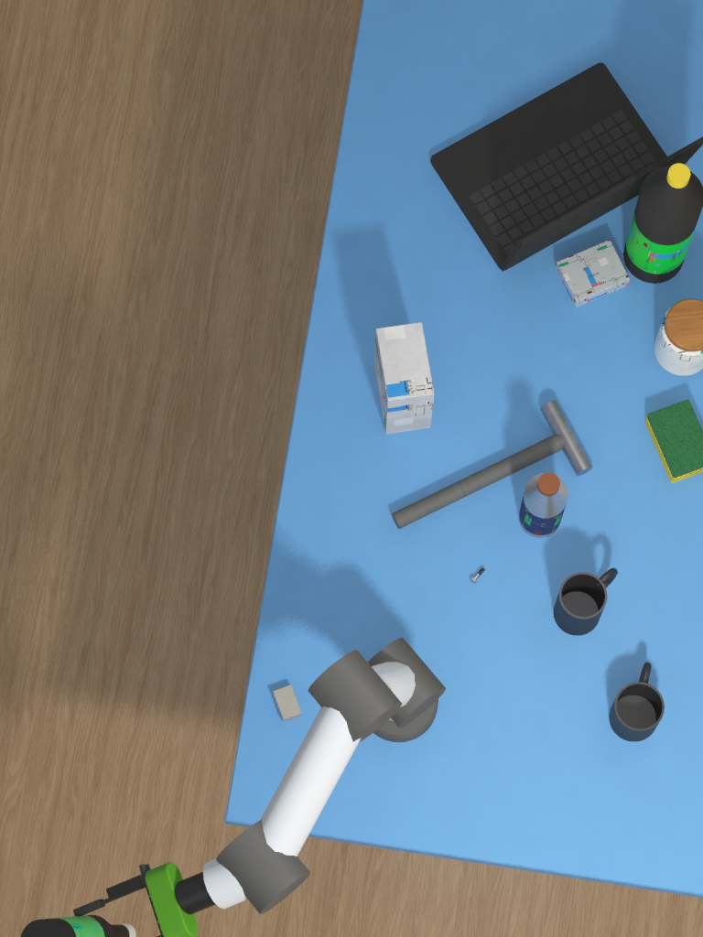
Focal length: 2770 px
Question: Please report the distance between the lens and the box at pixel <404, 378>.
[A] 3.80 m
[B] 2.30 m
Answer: [A]

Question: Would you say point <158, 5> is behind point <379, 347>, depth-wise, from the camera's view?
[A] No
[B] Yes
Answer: [B]

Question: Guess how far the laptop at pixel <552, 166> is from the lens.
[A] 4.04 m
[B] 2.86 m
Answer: [A]

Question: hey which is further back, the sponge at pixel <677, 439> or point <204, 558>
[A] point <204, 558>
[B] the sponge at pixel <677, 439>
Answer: [A]

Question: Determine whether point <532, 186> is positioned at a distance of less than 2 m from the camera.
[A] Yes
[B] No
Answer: [B]

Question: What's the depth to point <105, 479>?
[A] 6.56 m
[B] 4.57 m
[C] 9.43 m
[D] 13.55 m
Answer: [B]

